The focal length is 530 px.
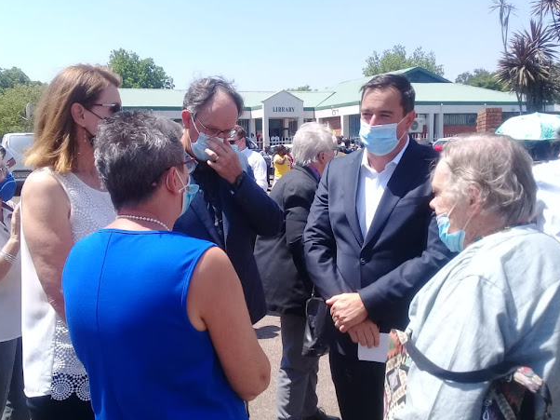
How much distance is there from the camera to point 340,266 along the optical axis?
8.80 feet

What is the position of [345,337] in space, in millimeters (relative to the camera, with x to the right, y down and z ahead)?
(320, 622, 2593)

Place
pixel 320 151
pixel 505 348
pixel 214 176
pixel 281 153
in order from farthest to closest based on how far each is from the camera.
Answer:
1. pixel 281 153
2. pixel 320 151
3. pixel 214 176
4. pixel 505 348

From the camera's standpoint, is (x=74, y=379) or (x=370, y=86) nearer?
(x=74, y=379)

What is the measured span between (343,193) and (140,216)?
145 centimetres

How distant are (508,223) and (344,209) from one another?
3.60 ft

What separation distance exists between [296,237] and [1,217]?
1853 millimetres

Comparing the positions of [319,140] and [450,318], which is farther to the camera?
[319,140]

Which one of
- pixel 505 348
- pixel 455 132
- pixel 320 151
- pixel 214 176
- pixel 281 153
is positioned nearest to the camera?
pixel 505 348

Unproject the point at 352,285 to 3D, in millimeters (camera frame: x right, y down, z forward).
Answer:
(352, 368, 2601)

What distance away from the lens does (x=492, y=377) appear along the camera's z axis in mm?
1426

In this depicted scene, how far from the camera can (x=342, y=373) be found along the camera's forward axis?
264cm

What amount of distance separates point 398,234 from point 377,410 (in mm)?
860

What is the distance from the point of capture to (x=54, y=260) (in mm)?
1886

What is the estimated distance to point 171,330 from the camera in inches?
51.4

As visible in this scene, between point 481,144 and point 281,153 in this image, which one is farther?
point 281,153

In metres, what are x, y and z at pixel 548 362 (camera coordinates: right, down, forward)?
(0.71, 0.41, 1.43)

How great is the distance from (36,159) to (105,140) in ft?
2.22

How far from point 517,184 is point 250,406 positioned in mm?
3266

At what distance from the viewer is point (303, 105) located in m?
40.5

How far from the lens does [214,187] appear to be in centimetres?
245

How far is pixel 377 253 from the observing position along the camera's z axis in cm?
253

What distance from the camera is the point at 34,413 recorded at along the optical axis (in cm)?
196
